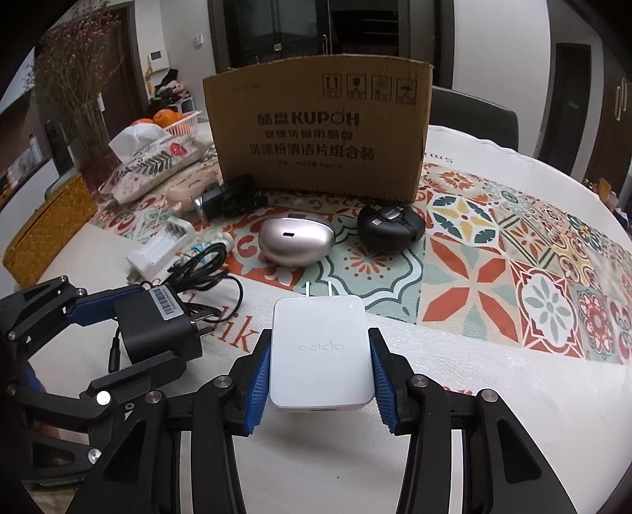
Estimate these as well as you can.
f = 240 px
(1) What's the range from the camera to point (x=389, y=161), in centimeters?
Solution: 20.4 cm
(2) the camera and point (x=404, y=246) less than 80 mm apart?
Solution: no
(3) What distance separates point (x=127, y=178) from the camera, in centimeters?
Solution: 28.5 cm
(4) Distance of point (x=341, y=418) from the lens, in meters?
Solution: 0.118 m
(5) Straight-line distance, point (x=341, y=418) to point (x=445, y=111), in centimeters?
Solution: 84.9 cm
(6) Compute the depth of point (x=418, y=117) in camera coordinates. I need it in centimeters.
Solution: 16.2 cm
